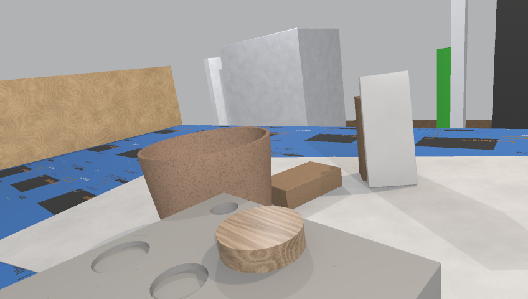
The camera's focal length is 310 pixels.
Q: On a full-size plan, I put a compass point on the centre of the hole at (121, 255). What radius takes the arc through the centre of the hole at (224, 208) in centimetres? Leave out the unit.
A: 7.3
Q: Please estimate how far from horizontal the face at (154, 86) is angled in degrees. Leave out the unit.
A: 90
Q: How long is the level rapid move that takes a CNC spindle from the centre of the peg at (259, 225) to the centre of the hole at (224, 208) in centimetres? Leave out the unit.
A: 6.3
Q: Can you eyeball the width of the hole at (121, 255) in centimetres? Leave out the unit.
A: 3.2
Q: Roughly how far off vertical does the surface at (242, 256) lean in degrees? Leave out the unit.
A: 0
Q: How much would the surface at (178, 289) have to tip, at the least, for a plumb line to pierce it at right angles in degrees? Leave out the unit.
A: 0
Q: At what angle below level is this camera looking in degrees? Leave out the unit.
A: 14
